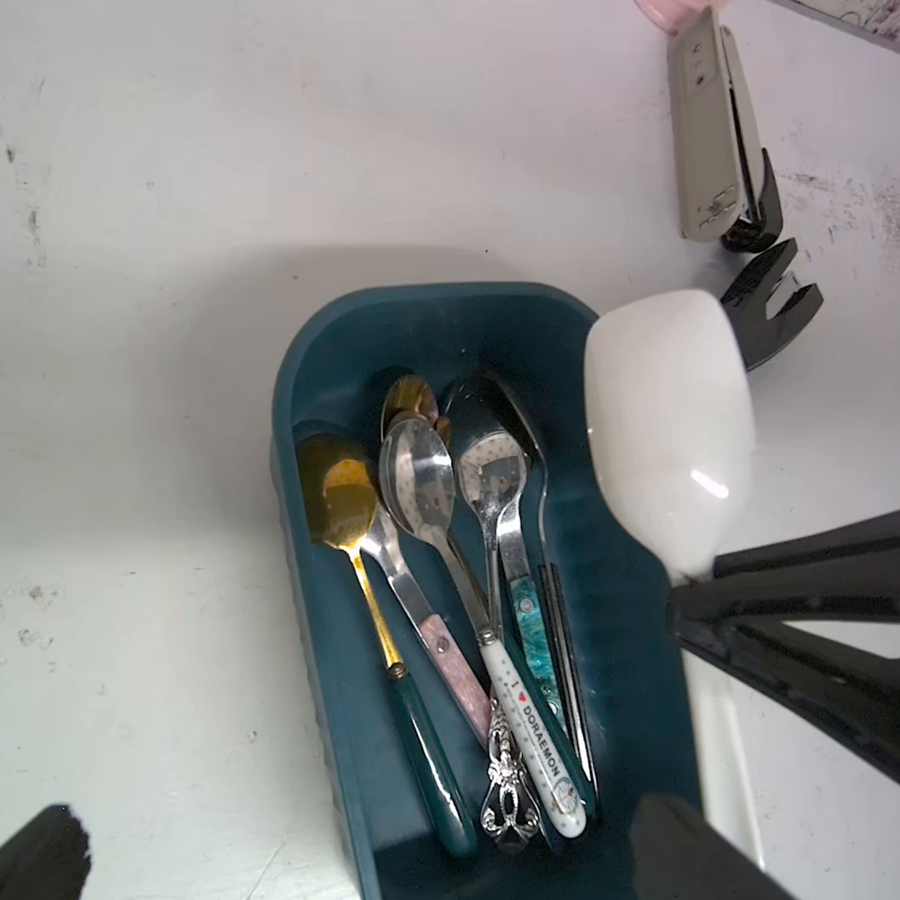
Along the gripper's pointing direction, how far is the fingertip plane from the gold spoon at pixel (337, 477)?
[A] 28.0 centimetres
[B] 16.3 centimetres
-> [B] 16.3 centimetres
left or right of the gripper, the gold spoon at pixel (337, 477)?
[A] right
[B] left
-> [B] left
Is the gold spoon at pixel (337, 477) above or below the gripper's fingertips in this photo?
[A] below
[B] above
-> [B] above
